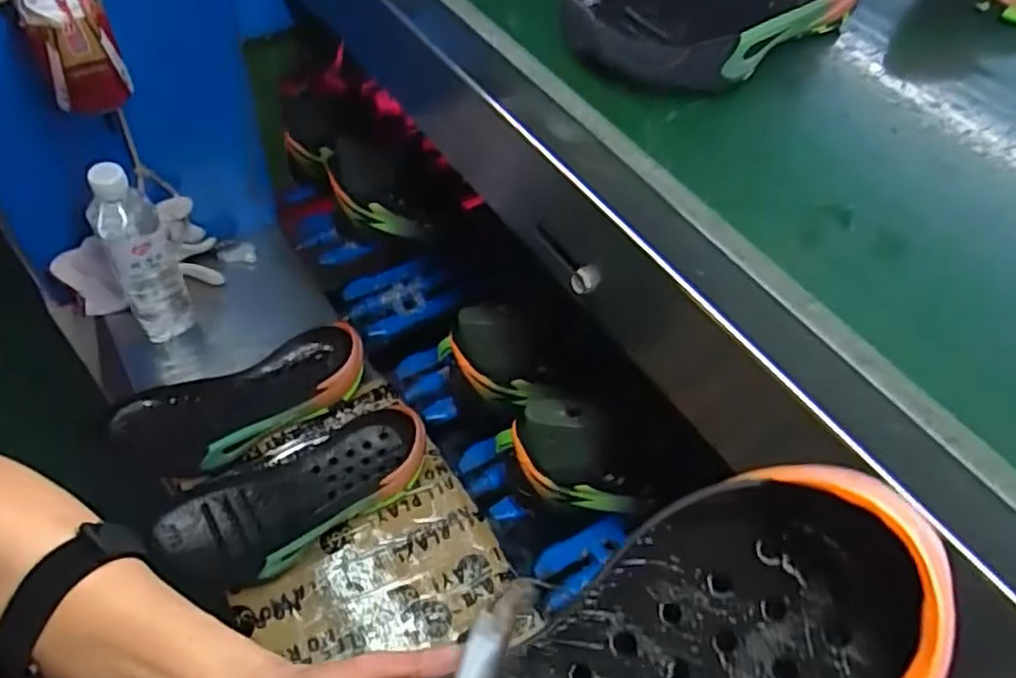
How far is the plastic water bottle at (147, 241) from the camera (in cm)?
71.9
